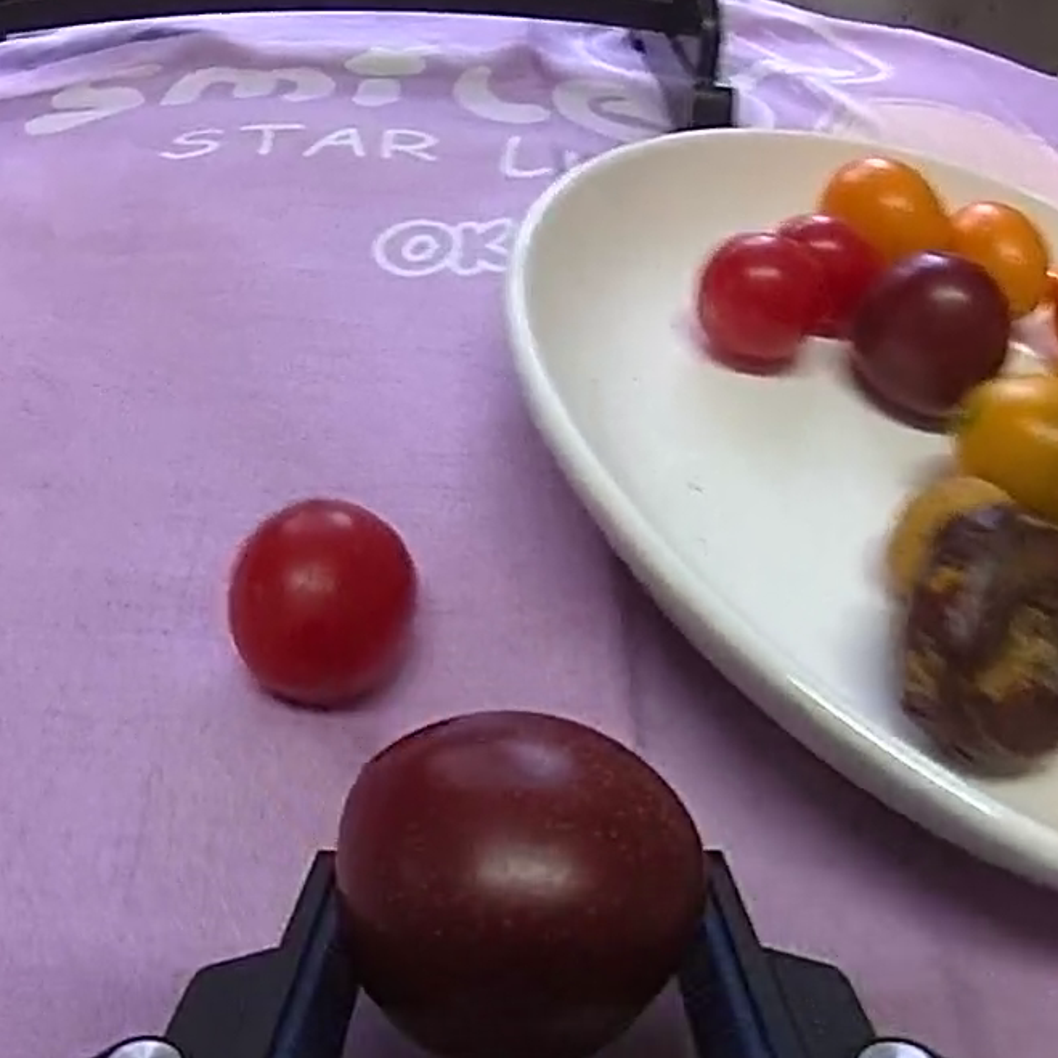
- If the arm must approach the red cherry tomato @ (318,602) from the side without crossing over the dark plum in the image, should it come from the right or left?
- left
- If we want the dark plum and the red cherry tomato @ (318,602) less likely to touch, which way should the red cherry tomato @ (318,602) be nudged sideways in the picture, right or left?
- left
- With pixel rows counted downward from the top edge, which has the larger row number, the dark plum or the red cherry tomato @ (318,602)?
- the dark plum
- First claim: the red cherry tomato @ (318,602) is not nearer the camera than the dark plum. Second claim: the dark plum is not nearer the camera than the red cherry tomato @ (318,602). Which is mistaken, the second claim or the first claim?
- the second claim
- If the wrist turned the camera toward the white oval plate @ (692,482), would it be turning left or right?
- right
